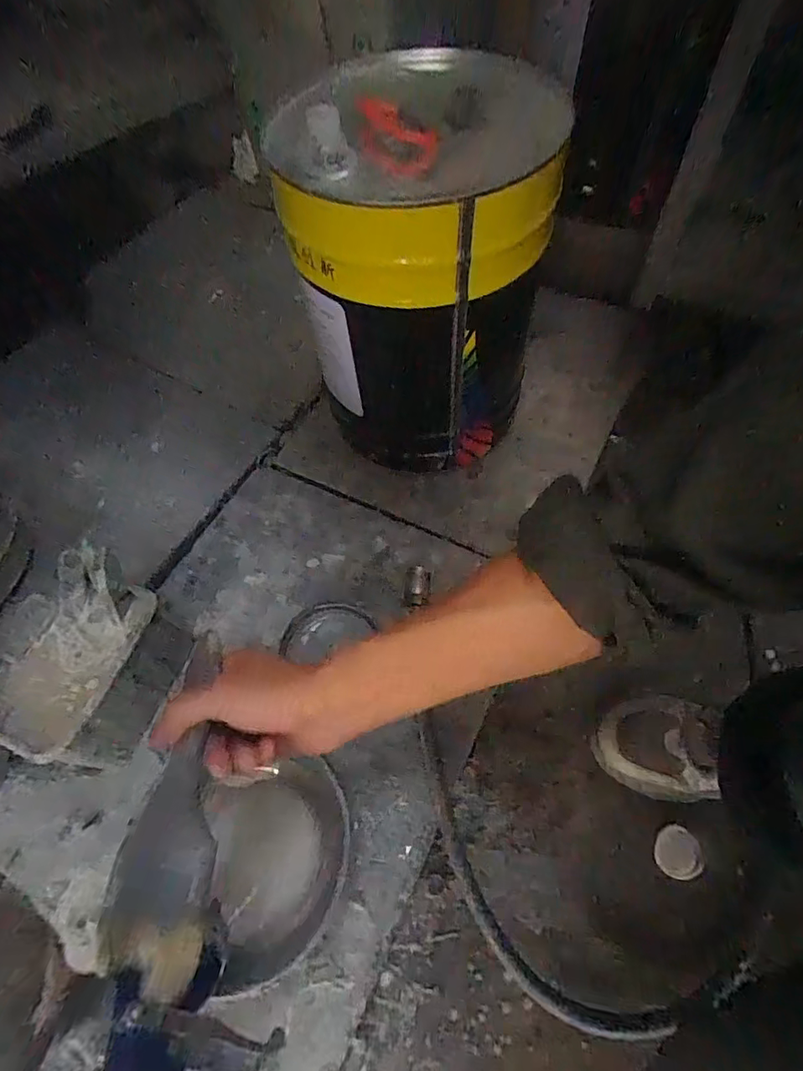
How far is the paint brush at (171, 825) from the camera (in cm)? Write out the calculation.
Edges: (217, 651), (145, 1002)
Real size across the line of sight ≈ 21.2 cm
Size in the image = √((217 - 145)² + (1002 - 651)²) = 358 px
Focal length ≈ 510 px
Depth = focal length × real size / size in the image = 510 × 21.2 / 358 = 30.2 cm
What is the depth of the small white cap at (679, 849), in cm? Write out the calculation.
Edges: (679, 824), (679, 881)
Real size across the line of sight ≈ 5.5 cm
Size in the image = 881 - 824 = 57 px
Depth = focal length × real size / size in the image = 510 × 5.5 / 57 = 49.2 cm
